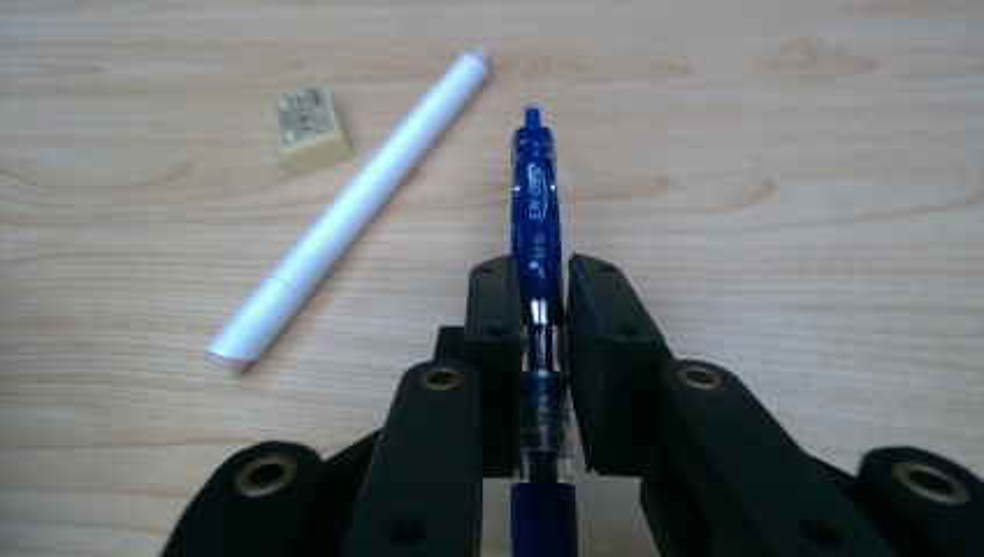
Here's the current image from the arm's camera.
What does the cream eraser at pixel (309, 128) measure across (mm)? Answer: 22
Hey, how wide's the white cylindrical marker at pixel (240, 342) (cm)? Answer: 1.2
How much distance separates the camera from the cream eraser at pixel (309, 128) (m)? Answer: 0.178
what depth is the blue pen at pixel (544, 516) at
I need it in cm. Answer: 8.3
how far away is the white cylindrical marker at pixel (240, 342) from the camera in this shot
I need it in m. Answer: 0.137
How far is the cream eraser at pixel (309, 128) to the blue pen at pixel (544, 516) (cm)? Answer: 15.1
